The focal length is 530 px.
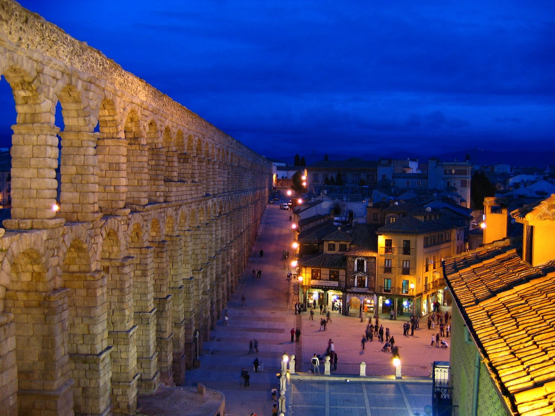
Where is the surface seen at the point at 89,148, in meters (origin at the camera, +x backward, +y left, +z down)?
(-18.64, 6.58, -2.07)

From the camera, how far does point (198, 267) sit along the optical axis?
3766 cm

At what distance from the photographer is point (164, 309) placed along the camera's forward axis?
1107 inches

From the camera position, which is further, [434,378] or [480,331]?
[434,378]

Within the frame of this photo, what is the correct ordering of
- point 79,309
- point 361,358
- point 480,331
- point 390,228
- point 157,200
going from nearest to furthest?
point 480,331 < point 79,309 < point 157,200 < point 361,358 < point 390,228

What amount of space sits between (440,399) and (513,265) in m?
7.74

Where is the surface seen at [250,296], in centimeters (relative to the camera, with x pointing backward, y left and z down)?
(-5562, 277, 925)

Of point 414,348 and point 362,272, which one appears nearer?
point 414,348

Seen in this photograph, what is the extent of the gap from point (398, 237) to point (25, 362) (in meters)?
39.2

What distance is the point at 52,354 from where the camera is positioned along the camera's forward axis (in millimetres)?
16391

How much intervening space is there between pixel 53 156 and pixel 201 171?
22.7 meters

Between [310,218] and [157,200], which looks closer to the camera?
[157,200]

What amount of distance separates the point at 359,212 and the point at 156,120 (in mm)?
53461

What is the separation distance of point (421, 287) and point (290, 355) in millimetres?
17938

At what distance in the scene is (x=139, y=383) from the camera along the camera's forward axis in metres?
25.3

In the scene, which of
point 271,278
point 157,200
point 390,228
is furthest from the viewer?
point 271,278

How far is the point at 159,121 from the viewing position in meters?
27.7

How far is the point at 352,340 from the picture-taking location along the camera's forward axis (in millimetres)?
43062

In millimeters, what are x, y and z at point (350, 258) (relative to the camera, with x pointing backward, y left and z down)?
(-51469, -7016, 4839)

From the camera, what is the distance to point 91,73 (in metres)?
18.7

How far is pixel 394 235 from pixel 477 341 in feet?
132

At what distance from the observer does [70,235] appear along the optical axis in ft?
56.7

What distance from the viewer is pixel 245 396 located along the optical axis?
31.5 meters
